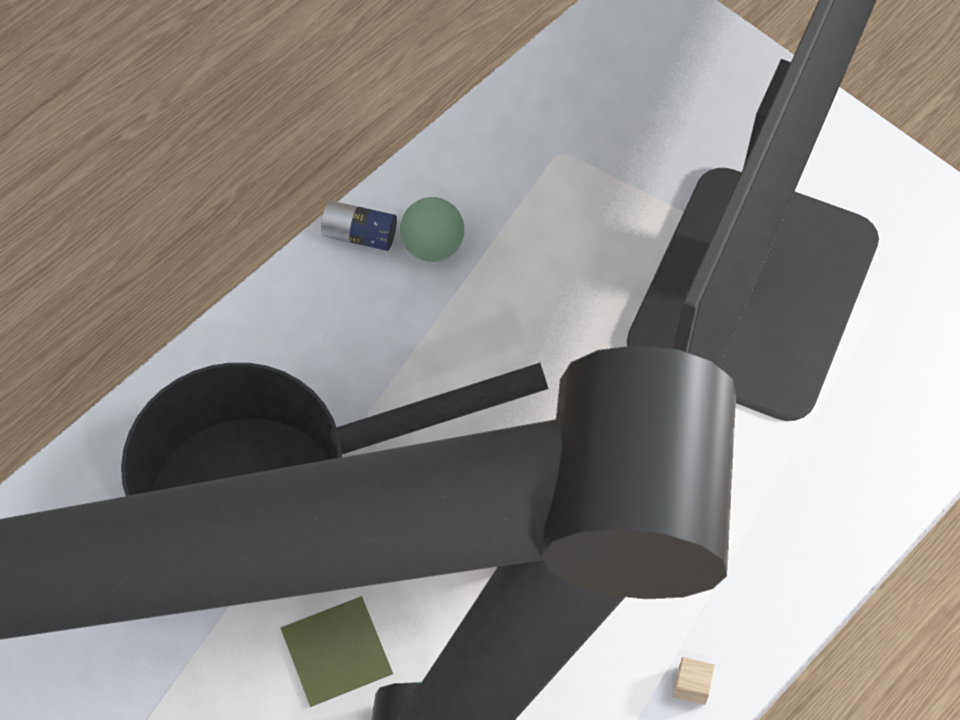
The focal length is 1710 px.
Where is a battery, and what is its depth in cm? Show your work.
Pixel: (358, 225)
Edge pixels: (322, 217), (394, 233)
Apparent size = √((394 - 322)² + (233 - 217)²) = 74 px
Physical size ≈ 6.6 cm
Distance from the camera = focal length × physical size / apparent size = 1710 × 6.6 / 74 = 152.5 cm
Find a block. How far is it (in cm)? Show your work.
Pixel: (693, 680)
Edge pixels: (689, 700), (698, 660)
Apparent size = √((698 - 689)² + (700 - 660)²) = 41 px
Physical size ≈ 3.1 cm
Distance from the camera = focal length × physical size / apparent size = 1710 × 3.1 / 41 = 129.3 cm
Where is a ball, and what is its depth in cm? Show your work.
Pixel: (432, 229)
Edge pixels: (432, 197), (432, 261)
Apparent size = 261 - 197 = 64 px
Physical size ≈ 5.5 cm
Distance from the camera = focal length × physical size / apparent size = 1710 × 5.5 / 64 = 147.0 cm
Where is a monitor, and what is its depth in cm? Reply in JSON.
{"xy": [802, 253], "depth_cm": 150.7}
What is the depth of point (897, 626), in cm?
201.5
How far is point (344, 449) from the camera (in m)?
1.33
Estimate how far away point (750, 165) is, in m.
1.02
